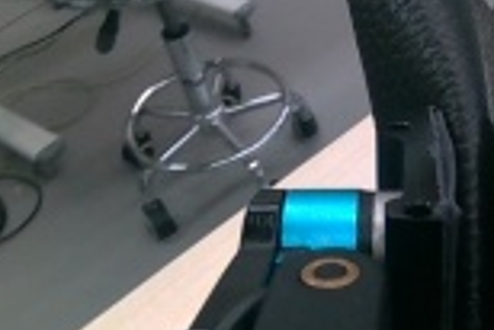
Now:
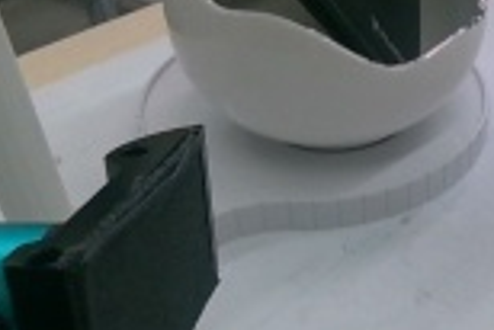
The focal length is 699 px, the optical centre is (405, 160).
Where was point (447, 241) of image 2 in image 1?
out of view
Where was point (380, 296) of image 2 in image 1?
out of view
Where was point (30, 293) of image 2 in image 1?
on the gripper
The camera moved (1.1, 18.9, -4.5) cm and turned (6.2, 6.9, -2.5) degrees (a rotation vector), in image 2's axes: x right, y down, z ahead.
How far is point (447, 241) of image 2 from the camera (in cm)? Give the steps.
Match in image 1: out of view, so can't triangulate
Depth by eye ≈ 28.3 cm
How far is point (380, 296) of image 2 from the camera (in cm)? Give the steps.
Match in image 1: out of view, so can't triangulate
Depth by eye ≈ 26.0 cm
